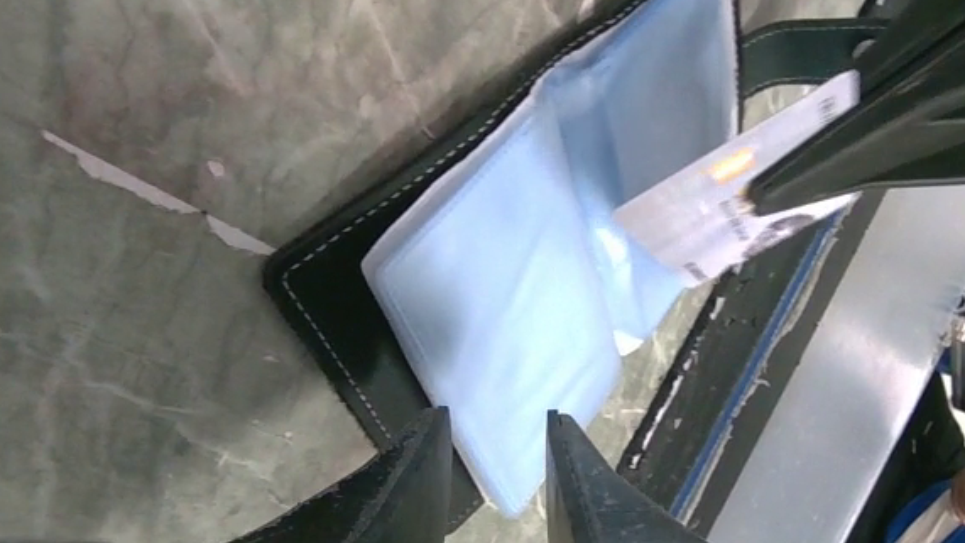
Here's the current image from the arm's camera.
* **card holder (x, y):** <327, 312>
